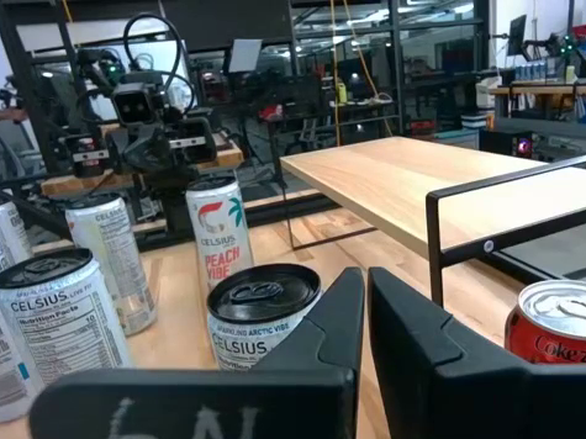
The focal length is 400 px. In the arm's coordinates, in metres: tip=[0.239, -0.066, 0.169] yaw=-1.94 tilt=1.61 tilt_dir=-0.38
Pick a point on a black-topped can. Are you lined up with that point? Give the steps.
Black-topped can: at (54, 297)
Spot straight below the gripper: (382, 415)
Error right in the image: about -0.183 m
Error up in the image: about 0.113 m
Image right, in the arm's axes = (cos(yaw), sin(yaw)) = (cos(-1.94), sin(-1.94)) = (-0.361, -0.933)
Image up, in the arm's axes = (-sin(yaw), cos(yaw)) = (0.933, -0.361)
Move = error right * image right + error up * image up = -0.183 * (-0.361, -0.933) + 0.113 * (0.933, -0.361) = (0.171, 0.130) m
New position = tip + move = (0.239, -0.066) + (0.171, 0.130) = (0.410, 0.064) m
Length of the move = sqrt(0.171^2 + 0.130^2) = 0.215 m
Lined up (within 0.02 m)? 0.215 >= 0.02, so no
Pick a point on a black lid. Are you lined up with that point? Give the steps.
Black lid: at (268, 291)
Spot straight below the gripper: (382, 415)
Error right in the image: about -0.047 m
Error up in the image: about 0.078 m
Image right, in the arm's axes = (cos(yaw), sin(yaw)) = (cos(-1.94), sin(-1.94)) = (-0.361, -0.933)
Image up, in the arm's axes = (-sin(yaw), cos(yaw)) = (0.933, -0.361)
Move = error right * image right + error up * image up = -0.047 * (-0.361, -0.933) + 0.078 * (0.933, -0.361) = (0.090, 0.016) m
New position = tip + move = (0.239, -0.066) + (0.090, 0.016) = (0.329, -0.050) m
Length of the move = sqrt(0.090^2 + 0.016^2) = 0.091 m
Lined up (within 0.02 m)? 0.091 >= 0.02, so no
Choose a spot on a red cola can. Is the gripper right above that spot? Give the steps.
Red cola can: at (573, 322)
Spot straight below the gripper: (382, 415)
Error right in the image: about 0.101 m
Error up in the image: about 0.074 m
Image right, in the arm's axes = (cos(yaw), sin(yaw)) = (cos(-1.94), sin(-1.94)) = (-0.361, -0.933)
Image up, in the arm's axes = (-sin(yaw), cos(yaw)) = (0.933, -0.361)
Move = error right * image right + error up * image up = 0.101 * (-0.361, -0.933) + 0.074 * (0.933, -0.361) = (0.033, -0.121) m
New position = tip + move = (0.239, -0.066) + (0.033, -0.121) = (0.272, -0.187) m
Length of the move = sqrt(0.033^2 + (-0.121)^2) = 0.125 m
Lined up (within 0.02 m)? 0.125 >= 0.02, so no
